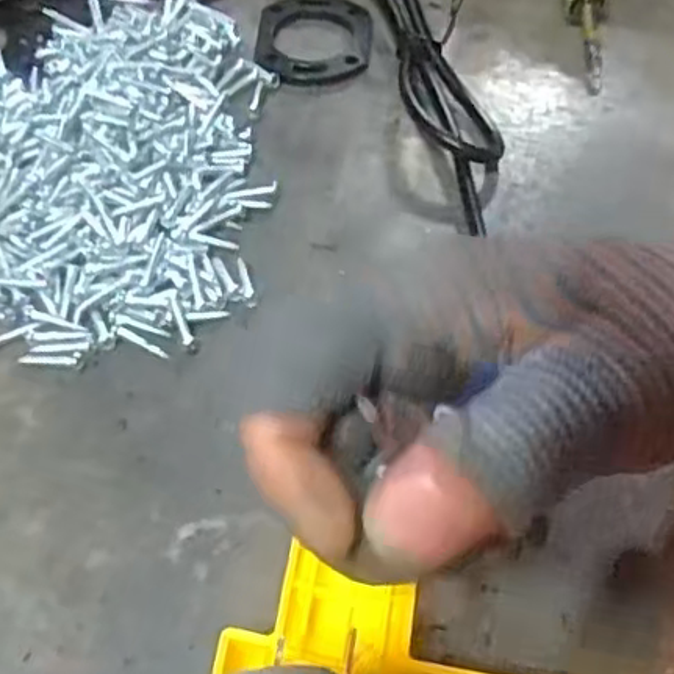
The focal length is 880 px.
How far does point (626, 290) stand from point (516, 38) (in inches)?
10.05

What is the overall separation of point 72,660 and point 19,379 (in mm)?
99

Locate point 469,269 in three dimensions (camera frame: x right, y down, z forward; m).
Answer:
(0.027, -0.013, 0.180)

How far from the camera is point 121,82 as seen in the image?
358 millimetres

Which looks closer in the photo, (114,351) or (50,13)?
(114,351)

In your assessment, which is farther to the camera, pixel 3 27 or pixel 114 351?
pixel 3 27

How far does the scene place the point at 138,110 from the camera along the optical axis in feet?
1.133

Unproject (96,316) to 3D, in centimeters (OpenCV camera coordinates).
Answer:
(-8.3, -0.6, 30.1)

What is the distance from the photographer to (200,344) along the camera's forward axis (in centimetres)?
29.9

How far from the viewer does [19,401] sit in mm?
284

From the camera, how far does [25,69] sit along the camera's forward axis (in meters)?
0.373

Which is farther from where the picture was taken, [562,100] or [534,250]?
[562,100]

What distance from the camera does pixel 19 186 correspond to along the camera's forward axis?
1.084ft

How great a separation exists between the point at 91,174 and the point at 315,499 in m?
0.204

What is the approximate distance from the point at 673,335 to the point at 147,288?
0.188 m

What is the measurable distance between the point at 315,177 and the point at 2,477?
0.539 ft

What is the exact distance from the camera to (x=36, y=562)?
24.9 cm

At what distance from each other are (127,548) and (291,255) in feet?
0.413

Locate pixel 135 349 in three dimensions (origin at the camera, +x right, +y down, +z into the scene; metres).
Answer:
(-0.069, 0.005, 0.296)

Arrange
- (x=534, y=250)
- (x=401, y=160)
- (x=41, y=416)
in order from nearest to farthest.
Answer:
(x=534, y=250) → (x=41, y=416) → (x=401, y=160)

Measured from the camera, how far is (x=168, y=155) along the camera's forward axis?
0.337 m

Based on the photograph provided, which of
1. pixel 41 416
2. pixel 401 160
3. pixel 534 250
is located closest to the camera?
pixel 534 250

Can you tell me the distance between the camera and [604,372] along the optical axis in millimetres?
163
